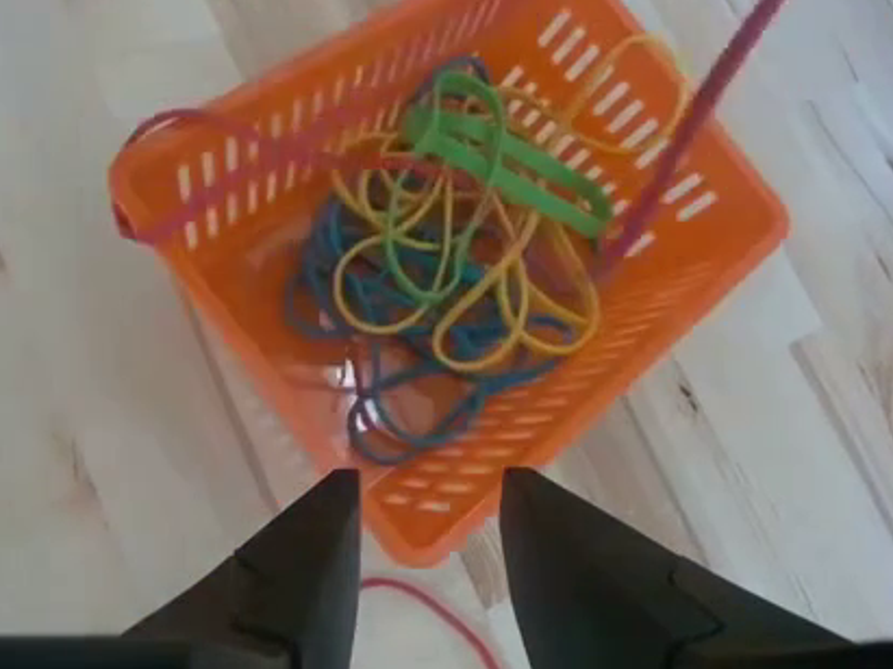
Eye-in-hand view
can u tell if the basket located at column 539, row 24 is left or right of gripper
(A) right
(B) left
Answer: (A) right
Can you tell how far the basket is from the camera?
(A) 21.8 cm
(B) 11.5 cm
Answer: (A) 21.8 cm
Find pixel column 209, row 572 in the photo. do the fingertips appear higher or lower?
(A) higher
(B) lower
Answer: (A) higher
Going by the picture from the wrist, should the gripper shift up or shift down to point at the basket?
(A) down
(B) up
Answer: (B) up
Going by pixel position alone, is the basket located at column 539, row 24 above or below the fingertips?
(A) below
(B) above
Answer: (B) above
